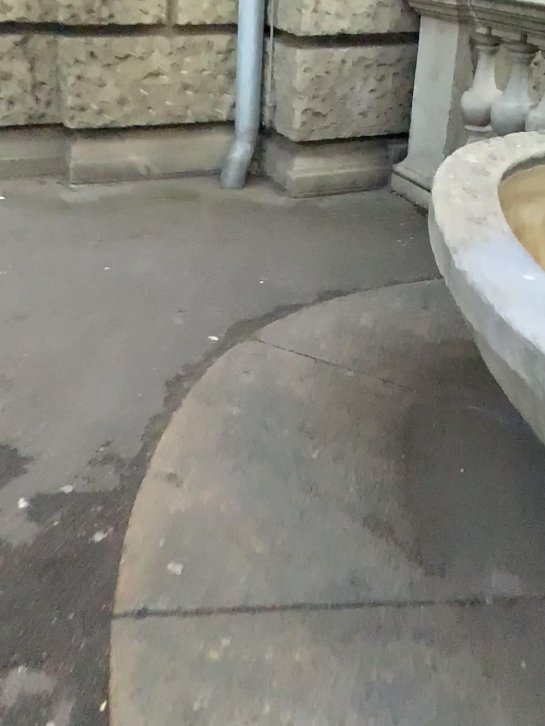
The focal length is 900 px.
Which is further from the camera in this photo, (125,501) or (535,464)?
(535,464)

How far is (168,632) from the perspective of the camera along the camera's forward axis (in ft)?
6.32

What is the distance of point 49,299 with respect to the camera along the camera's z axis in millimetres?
3367

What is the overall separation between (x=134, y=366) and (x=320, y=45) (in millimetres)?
2216

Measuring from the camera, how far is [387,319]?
3.30 m

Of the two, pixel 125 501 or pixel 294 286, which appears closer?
pixel 125 501

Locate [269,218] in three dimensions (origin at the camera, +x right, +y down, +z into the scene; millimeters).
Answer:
(-15, -688, 4238)

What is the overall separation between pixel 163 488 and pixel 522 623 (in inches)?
36.6

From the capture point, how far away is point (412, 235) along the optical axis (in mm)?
4164

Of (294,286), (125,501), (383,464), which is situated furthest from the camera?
(294,286)

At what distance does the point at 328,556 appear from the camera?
2151 mm

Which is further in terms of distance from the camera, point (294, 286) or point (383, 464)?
point (294, 286)

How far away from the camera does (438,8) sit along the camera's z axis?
162 inches

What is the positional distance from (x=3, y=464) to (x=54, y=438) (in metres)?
0.17

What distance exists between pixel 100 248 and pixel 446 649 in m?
2.47

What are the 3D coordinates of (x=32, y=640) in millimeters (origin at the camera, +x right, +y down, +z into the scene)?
(-497, 574, 1892)

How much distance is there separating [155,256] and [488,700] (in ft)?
8.00

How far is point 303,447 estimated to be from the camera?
2.54 meters

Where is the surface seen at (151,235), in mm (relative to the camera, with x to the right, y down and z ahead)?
(-547, -573, 3995)

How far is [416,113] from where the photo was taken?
4425 mm

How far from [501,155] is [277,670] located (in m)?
1.52

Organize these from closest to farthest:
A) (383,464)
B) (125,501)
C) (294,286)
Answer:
(125,501) < (383,464) < (294,286)

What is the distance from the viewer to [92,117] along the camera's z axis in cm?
460
